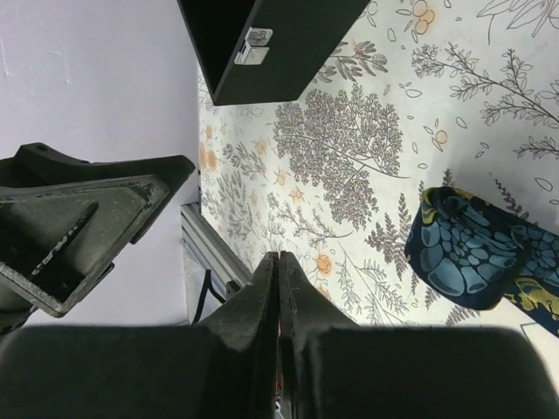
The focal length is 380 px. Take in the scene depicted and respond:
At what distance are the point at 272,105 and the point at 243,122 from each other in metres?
0.07

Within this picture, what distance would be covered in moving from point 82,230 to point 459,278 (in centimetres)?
18.8

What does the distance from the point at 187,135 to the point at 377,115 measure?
0.44 meters

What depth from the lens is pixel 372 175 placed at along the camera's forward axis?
26.5cm

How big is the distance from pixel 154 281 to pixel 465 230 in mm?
653

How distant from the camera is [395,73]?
0.23 meters

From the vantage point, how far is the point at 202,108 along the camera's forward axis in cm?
50.7

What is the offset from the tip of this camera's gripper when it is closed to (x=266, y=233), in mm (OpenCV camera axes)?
(-14, 7, 270)

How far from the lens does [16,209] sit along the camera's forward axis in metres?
0.19

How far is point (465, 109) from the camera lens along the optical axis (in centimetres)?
19.8

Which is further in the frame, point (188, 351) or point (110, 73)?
point (110, 73)

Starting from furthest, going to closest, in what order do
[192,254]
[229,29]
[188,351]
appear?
[192,254] > [229,29] > [188,351]

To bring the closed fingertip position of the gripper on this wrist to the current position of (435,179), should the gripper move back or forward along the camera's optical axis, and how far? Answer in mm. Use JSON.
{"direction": "forward", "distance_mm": 73}

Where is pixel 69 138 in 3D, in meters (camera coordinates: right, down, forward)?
(-0.296, -0.100, 0.532)

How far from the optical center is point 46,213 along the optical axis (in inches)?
7.62

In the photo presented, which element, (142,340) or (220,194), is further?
(220,194)

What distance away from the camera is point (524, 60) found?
170 millimetres

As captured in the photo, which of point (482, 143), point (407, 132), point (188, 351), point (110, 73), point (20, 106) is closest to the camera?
point (188, 351)

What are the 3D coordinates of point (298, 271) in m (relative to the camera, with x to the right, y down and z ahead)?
(0.006, 0.020, 0.121)

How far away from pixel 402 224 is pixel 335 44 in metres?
0.13

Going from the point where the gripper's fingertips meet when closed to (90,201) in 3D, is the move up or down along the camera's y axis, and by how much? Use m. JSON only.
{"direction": "up", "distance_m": 0.024}

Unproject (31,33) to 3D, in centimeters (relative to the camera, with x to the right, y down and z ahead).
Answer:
(-30.2, -21.4, 45.9)

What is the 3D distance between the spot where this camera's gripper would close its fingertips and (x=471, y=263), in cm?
8.7

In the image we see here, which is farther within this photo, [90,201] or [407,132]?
[407,132]

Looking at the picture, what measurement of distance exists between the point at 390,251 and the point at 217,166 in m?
0.30

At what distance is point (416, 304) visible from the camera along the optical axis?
25.3 cm

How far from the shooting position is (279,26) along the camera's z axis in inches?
8.96
